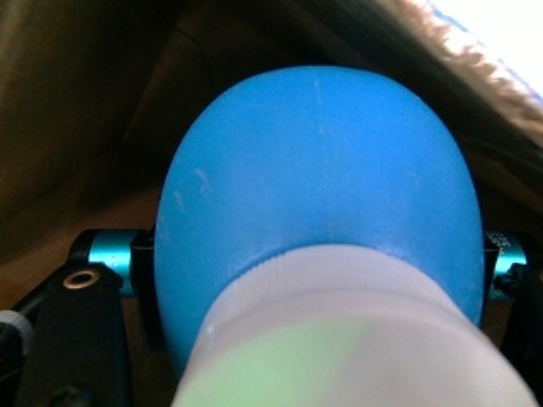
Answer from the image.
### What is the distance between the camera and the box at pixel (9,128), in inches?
Around 3.1 in.

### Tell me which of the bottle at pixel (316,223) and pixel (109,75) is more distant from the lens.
pixel (109,75)

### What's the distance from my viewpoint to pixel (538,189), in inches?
Pixel (538,189) sits about 3.3 in away.

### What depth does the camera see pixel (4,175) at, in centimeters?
Roughly 8.6 cm from the viewpoint.

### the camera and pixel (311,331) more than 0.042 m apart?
yes

